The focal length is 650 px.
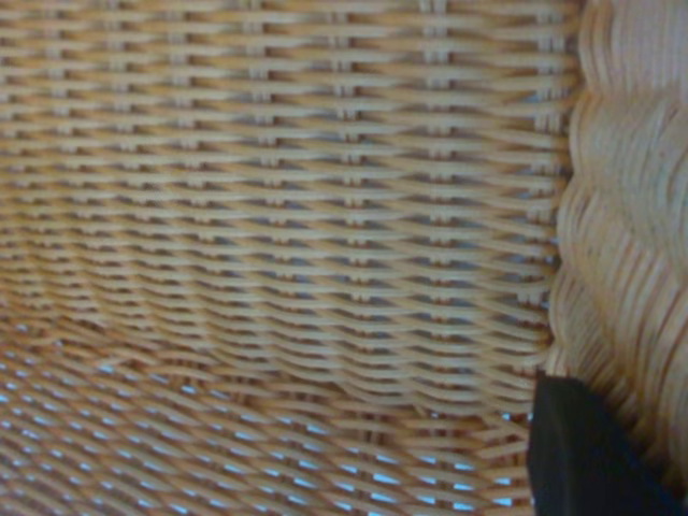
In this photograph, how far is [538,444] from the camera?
120 mm

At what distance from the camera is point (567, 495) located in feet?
0.293

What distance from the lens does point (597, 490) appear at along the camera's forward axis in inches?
3.46

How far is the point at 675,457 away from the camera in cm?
9.5

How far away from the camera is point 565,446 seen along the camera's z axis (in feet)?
0.328

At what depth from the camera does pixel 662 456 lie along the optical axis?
0.326 feet

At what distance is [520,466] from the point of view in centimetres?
18.4
